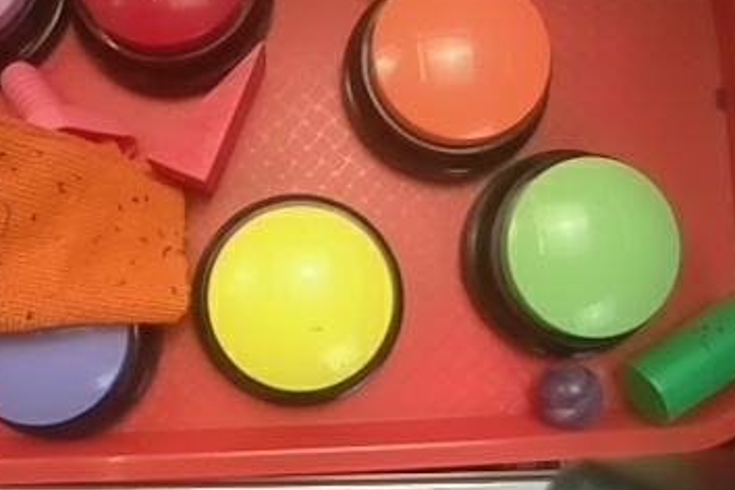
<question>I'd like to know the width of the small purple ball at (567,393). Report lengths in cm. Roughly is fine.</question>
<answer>Somewhere near 3 cm.</answer>
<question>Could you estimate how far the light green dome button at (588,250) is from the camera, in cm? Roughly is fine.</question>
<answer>Estimated at 27 cm.</answer>
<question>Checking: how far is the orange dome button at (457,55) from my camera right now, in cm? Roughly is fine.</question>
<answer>27 cm.</answer>
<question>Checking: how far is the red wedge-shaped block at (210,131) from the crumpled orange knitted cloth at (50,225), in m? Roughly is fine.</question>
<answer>Around 0.08 m, point to point.</answer>
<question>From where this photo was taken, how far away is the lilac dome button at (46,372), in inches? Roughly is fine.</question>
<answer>Approximately 11 in.</answer>
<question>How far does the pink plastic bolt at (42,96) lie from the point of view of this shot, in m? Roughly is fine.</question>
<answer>Close to 0.30 m.</answer>
